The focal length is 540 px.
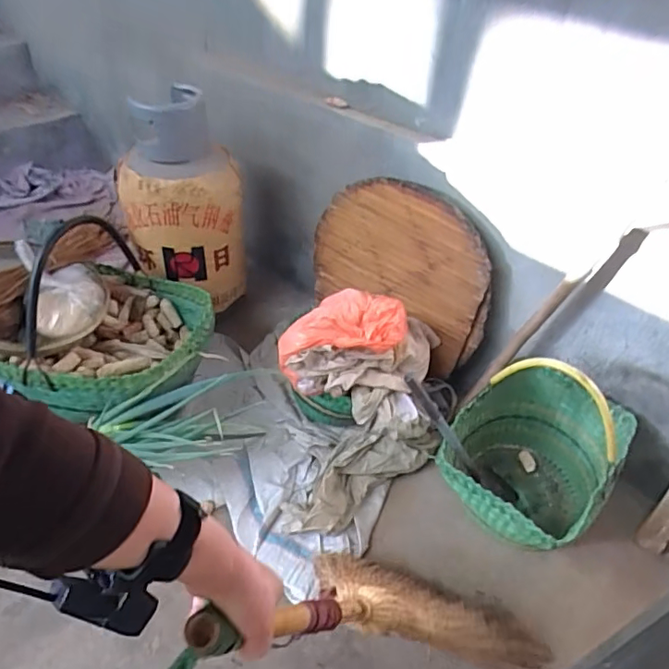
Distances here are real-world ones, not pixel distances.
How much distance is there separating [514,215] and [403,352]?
0.48 metres

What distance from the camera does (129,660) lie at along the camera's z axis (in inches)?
41.30

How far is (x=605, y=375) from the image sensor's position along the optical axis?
4.116 ft

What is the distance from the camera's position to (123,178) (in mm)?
1533

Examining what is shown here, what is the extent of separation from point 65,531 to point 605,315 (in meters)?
1.17

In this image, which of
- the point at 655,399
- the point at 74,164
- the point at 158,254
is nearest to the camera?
the point at 655,399

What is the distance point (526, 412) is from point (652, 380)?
0.33 meters

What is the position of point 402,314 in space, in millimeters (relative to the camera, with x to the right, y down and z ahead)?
(155, -45, 1229)

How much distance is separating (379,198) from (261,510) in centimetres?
81.9

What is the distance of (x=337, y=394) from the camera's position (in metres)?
1.22

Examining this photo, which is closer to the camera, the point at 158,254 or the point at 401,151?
the point at 401,151

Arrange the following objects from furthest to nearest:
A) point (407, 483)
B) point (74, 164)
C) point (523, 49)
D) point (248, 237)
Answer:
point (74, 164), point (248, 237), point (407, 483), point (523, 49)

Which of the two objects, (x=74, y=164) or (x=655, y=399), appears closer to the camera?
(x=655, y=399)

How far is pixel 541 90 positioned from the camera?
45.82 inches

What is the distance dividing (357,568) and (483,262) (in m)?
0.73

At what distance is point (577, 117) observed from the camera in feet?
3.91

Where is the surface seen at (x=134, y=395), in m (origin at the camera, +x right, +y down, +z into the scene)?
(-0.439, 0.135, 1.179)

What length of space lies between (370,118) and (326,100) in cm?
12.7

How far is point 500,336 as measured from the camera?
4.598ft

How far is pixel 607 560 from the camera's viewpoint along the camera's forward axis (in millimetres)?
1242

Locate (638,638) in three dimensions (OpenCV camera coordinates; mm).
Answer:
(441, 441, 781)

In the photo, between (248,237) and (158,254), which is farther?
(248,237)

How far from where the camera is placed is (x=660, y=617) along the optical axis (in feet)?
2.40
